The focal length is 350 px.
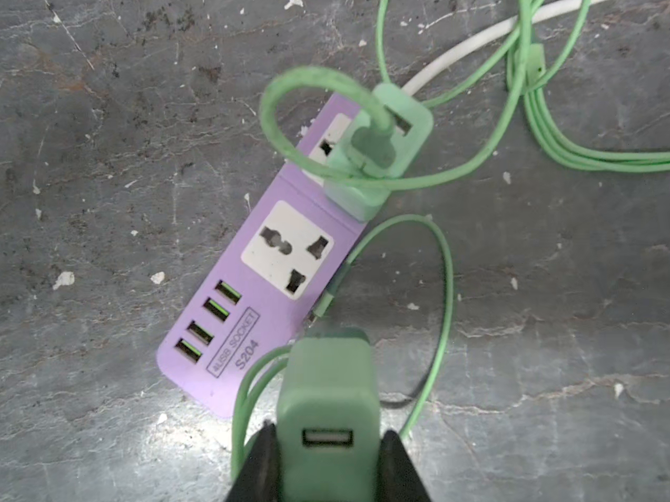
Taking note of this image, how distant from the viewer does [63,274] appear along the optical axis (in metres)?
0.20

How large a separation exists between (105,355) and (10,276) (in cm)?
6.8

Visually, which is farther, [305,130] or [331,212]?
[305,130]

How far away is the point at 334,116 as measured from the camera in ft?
0.56

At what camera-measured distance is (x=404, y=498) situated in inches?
2.60

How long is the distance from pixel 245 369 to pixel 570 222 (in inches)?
7.61

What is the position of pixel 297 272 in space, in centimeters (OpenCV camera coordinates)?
(-1.8, 0.9, 16.9)

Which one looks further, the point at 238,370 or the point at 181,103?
the point at 181,103

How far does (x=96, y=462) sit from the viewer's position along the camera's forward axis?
0.20m

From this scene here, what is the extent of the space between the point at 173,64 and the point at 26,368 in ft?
0.59

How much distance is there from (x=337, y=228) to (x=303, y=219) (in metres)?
0.02

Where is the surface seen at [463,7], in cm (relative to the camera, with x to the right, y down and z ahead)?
(7.6, -13.5, 20.6)

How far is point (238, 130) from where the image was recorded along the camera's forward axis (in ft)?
0.66

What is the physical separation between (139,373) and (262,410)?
0.07m

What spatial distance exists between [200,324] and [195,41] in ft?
0.50

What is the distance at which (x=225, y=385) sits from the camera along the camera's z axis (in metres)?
0.17

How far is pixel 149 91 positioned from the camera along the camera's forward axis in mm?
202

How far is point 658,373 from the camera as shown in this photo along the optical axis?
0.658 feet

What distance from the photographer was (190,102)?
202mm

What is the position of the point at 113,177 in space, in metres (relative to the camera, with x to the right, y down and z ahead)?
(-0.126, -0.039, 0.200)
